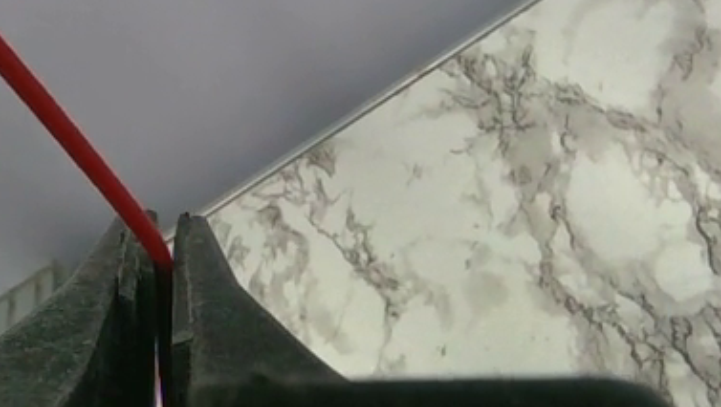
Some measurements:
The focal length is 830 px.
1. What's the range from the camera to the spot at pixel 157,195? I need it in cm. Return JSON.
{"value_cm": 67}
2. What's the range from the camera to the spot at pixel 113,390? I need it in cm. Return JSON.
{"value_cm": 8}
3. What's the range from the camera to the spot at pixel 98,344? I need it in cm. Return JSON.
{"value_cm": 8}
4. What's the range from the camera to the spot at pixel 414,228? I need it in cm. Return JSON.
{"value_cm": 51}
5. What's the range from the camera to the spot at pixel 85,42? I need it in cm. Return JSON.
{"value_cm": 58}
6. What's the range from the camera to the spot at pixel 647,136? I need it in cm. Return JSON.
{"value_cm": 48}
